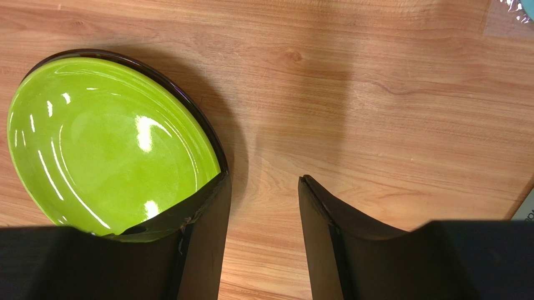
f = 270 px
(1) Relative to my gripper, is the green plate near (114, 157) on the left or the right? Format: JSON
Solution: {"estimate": "left"}
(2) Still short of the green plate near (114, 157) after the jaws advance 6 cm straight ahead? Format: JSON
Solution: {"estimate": false}
